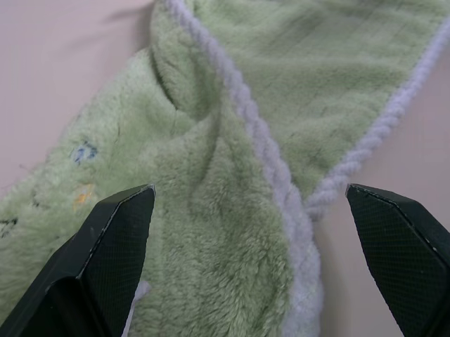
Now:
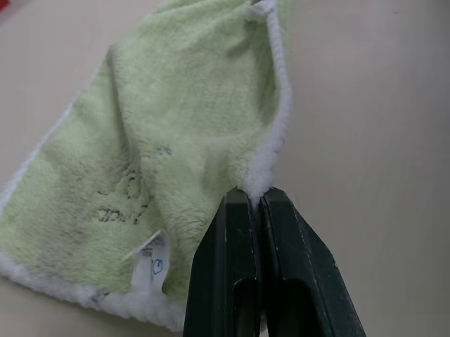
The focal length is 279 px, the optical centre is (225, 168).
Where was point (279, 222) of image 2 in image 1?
on the gripper
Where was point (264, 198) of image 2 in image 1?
on the gripper
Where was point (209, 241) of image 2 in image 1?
on the gripper
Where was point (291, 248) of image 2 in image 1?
on the gripper
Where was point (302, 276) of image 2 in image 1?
on the gripper
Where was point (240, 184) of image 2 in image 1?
moved
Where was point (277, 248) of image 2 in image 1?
on the gripper
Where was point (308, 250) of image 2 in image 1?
on the gripper
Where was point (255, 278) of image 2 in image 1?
on the gripper
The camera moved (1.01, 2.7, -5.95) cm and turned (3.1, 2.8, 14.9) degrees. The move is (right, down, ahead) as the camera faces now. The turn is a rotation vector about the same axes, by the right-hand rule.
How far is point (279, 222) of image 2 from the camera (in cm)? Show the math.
In image 1: it moves with the camera, so can't triangulate
Depth ≈ 7.0 cm
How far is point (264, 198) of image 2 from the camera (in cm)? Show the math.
In image 1: it moves with the camera, so can't triangulate
Depth ≈ 7.9 cm
